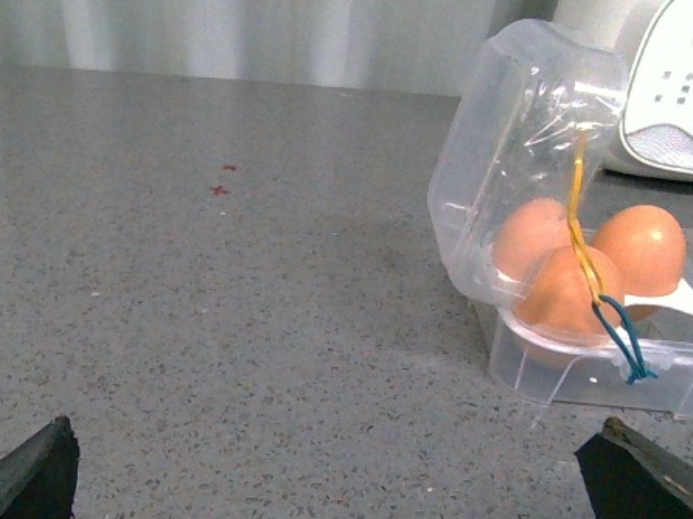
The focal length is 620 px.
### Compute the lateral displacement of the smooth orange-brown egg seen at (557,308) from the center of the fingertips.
4.1 inches to the right

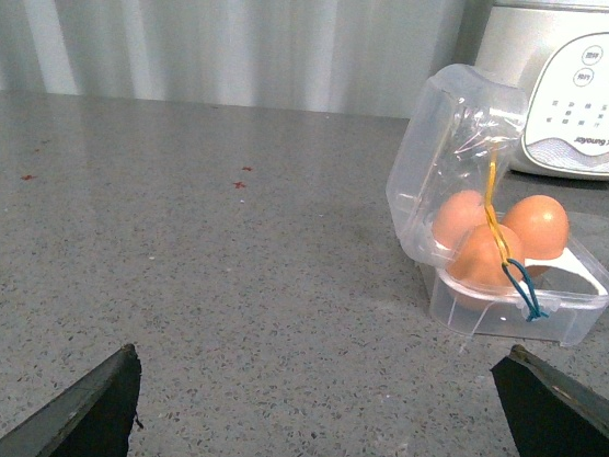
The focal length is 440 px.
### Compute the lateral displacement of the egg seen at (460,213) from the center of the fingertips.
3.4 inches to the right

